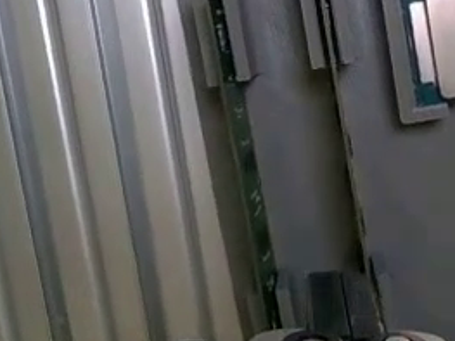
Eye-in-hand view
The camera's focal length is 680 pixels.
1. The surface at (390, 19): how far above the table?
approximately 0.7 in
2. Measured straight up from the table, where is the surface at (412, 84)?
approximately 0.7 in
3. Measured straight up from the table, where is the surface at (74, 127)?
approximately 0.0 in
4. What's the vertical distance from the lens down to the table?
approximately 10.3 in
